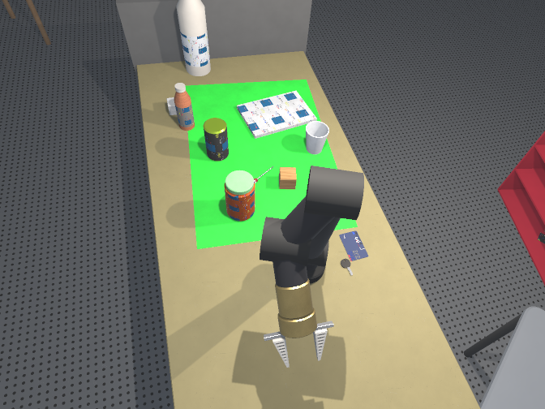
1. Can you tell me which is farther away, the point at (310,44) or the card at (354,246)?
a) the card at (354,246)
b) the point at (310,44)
b
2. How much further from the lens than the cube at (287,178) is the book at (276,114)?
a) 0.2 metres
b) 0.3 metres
a
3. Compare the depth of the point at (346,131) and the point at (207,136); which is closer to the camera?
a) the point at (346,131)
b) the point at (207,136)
b
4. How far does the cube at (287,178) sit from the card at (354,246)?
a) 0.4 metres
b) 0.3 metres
b
